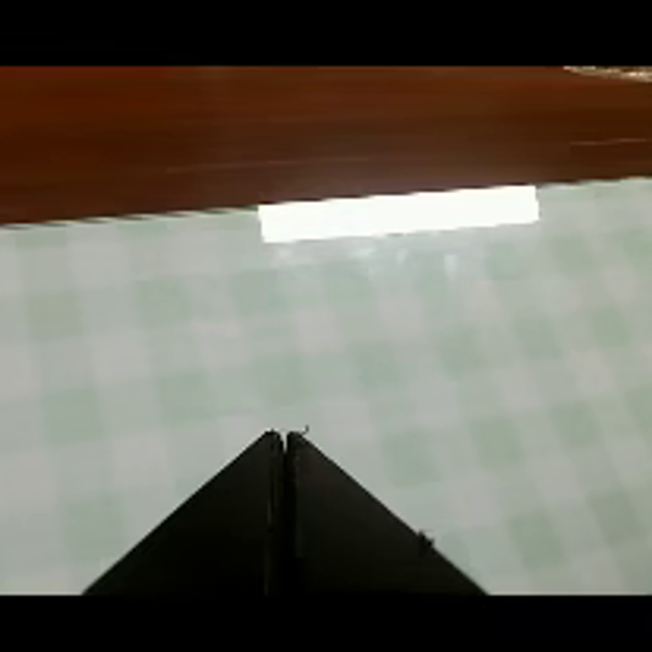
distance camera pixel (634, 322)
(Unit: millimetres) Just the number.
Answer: 700
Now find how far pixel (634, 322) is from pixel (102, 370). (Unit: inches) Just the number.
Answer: 18.6
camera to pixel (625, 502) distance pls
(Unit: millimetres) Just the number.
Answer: 606
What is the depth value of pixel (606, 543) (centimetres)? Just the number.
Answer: 58.4
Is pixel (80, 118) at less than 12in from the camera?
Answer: No
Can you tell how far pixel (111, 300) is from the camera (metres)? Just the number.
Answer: 0.554
